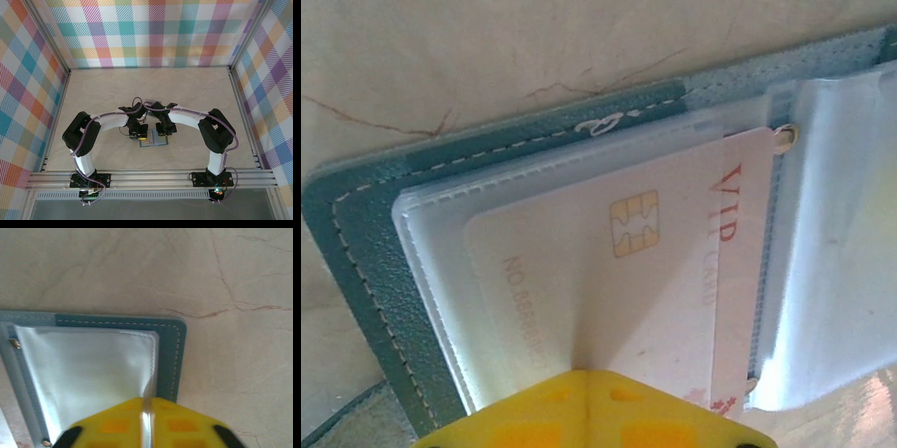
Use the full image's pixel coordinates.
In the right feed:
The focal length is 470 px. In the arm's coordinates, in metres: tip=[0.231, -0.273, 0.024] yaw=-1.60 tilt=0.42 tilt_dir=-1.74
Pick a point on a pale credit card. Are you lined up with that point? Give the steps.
Pale credit card: pixel (615, 277)
Spot straight below the gripper: (570, 364)
Gap right in the picture ≈ 0.006 m
Gap up in the picture ≈ 0.026 m
Picture right, in the arm's axes = (cos(yaw), sin(yaw)) = (cos(-1.60), sin(-1.60)) = (-0.029, -1.000)
Picture up, in the arm's axes = (-sin(yaw), cos(yaw)) = (1.000, -0.029)
Move = gap right · picture right + gap up · picture up = 0.006 · (-0.029, -1.000) + 0.026 · (1.000, -0.029) = (0.026, -0.007) m
Goal = tip + move = (0.231, -0.273) + (0.026, -0.007) = (0.257, -0.280) m
Distance to move = √(0.026² + (-0.007)²) = 0.027 m
Lined up (within 0.02 m)? 0.027 ≥ 0.02, so no
